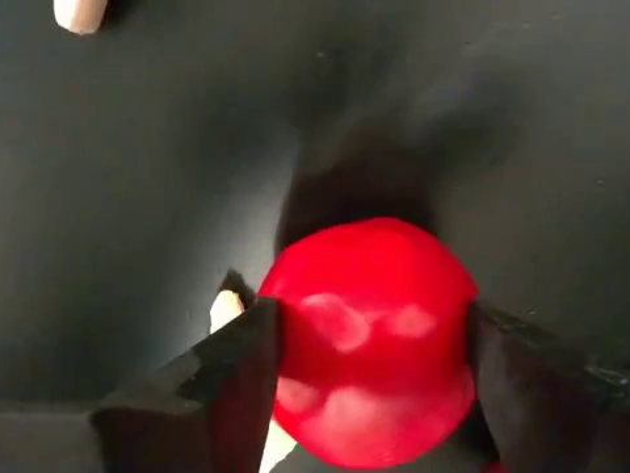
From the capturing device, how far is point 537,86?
0.12 meters

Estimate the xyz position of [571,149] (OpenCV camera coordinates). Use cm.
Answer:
(8.2, -2.8, 13.1)

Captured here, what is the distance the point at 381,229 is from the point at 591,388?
63 mm

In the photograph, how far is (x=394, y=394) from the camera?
0.10 m

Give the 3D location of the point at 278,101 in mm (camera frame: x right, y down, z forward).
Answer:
(-11, -40, 129)

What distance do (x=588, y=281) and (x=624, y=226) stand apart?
24 millimetres

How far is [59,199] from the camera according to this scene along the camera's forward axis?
147mm

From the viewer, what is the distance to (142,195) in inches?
5.71

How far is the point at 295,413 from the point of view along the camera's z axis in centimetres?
10.7

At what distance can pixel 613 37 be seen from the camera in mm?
116

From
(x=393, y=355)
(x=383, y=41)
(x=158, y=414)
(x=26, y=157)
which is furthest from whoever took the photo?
(x=26, y=157)

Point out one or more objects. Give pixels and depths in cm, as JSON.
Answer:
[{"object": "red apple", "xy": [368, 340], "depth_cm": 9.8}]

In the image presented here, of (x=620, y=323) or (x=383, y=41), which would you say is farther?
(x=620, y=323)

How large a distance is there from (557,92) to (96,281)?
170mm

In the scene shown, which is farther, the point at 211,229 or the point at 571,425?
the point at 211,229

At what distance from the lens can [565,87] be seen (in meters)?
0.12

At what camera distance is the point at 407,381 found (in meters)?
0.10

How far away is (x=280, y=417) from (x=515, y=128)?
0.11 metres
